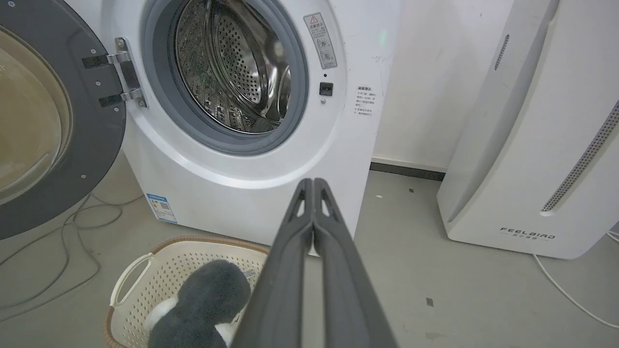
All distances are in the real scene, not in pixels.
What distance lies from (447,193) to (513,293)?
31.6 cm

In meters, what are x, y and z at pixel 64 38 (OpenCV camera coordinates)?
(-0.401, -0.221, 0.366)

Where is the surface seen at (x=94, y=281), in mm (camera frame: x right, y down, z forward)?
(-566, 285, 605)

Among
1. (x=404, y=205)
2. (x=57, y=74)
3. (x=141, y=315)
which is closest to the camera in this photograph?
(x=57, y=74)

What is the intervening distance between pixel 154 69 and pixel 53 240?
0.686 metres

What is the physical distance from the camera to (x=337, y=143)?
43.9cm

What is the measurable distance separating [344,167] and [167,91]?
40.2 cm

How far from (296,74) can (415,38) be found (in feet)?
1.841

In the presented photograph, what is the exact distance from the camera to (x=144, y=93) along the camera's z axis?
1.642ft

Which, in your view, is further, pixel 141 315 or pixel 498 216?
pixel 498 216

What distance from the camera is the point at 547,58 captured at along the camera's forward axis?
41.4 cm

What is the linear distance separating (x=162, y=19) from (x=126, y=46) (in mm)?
99

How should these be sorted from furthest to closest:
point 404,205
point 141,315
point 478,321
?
point 404,205, point 478,321, point 141,315

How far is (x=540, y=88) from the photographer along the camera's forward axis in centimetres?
44.2

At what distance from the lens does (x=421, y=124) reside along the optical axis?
883 mm

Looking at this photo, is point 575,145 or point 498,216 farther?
point 498,216

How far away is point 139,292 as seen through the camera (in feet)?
1.536

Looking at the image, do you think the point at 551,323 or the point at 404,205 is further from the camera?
the point at 404,205

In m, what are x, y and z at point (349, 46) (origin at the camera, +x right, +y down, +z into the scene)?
(0.059, -0.184, 0.346)

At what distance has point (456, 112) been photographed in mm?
829

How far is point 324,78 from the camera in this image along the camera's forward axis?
398mm

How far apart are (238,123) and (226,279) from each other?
1.625ft

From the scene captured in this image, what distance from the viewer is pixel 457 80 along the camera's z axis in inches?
30.59
